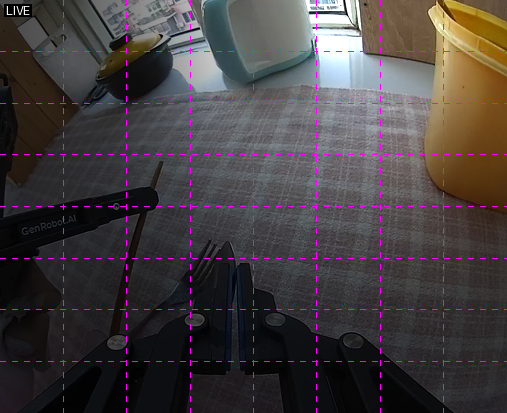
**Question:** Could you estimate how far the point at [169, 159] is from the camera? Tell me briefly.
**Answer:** About 28.5 cm.

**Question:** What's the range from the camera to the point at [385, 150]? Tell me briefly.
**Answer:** The point at [385, 150] sits about 21.5 cm away.

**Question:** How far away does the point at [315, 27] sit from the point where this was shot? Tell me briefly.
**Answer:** Depth: 39.2 cm.

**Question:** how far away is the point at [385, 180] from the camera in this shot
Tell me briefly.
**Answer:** Maybe 20.0 cm.

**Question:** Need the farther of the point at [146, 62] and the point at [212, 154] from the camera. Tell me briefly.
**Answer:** The more distant is the point at [146, 62].

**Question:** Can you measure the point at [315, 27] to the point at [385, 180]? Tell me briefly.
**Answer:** The distance is about 38.1 cm.

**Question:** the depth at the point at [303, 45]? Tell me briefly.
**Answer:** It's roughly 30.2 cm from the lens.

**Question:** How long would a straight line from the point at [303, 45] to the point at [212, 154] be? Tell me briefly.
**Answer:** It's about 21.6 cm.

